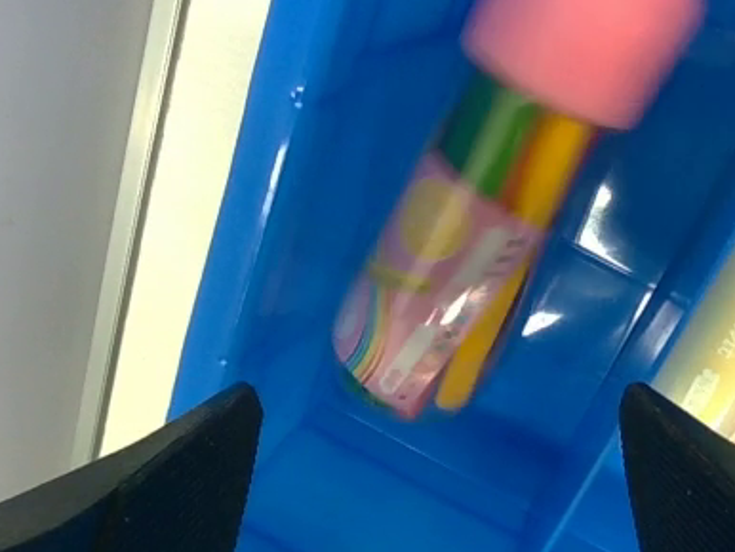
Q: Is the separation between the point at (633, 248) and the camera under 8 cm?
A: no
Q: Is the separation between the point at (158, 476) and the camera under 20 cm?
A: yes
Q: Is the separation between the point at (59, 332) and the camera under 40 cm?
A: yes
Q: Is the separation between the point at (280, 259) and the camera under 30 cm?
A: yes
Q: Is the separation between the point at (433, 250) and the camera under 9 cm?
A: no
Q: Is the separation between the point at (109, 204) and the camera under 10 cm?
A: no
